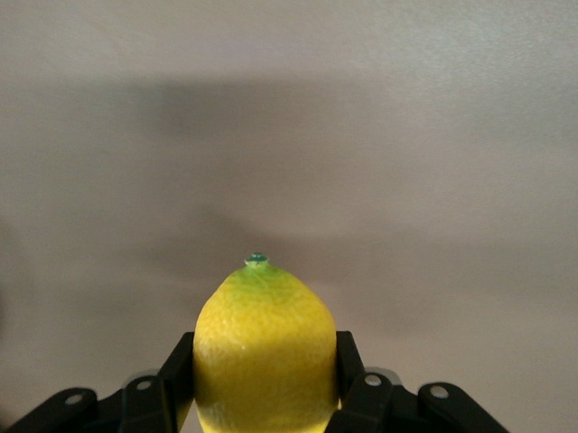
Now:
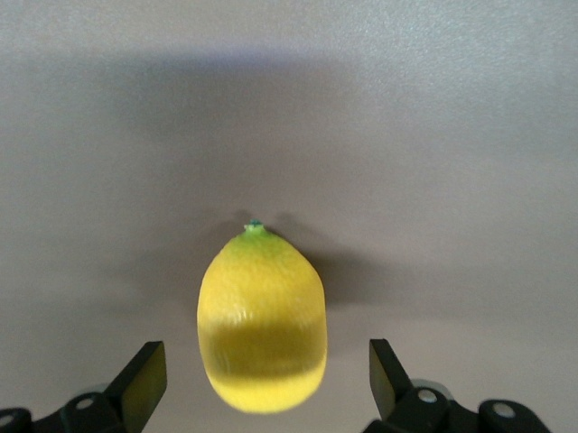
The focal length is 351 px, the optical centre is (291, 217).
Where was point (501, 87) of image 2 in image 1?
[561, 119]
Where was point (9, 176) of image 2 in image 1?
[145, 197]
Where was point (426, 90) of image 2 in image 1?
[497, 123]
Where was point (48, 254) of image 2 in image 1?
[168, 262]
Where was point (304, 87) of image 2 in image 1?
[397, 123]
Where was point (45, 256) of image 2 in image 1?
[165, 263]
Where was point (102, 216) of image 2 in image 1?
[218, 229]
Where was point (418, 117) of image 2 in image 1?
[490, 145]
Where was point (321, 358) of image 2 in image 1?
moved
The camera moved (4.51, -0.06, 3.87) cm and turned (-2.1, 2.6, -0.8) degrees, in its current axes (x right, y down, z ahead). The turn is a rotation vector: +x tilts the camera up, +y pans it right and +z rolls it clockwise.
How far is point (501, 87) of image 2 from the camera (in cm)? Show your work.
In image 1: (561, 119)
Lens distortion: small
Without the rotation = (561, 119) rotated by (2.1, -2.6, 0.8) degrees = (541, 112)
Parallax in x = 541 − 501 = 40 px
Pixels from centre = 541 − 291 = 250 px
Depth = (focal length × move right − pixels from centre × move ahead) / parallax = (351 × 4.51 − 250 × 3.87) / 40 = (1583.01 − 967.5) / 40 = 615.51 / 40 = 15.4 cm
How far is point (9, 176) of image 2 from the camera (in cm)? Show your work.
In image 1: (145, 197)
Lens distortion: small
Without the rotation = (145, 197) rotated by (2.1, -2.6, 0.8) degrees = (126, 181)
Parallax in x = 126 − 9 = 117 px
Pixels from centre = 126 − 291 = -165 px
Depth = (focal length × move right − pixels from centre × move ahead) / parallax = (351 × 4.51 − (-165) × 3.87) / 117 = (1583.01 − (-638.55)) / 117 = 2221.56 / 117 = 19.0 cm
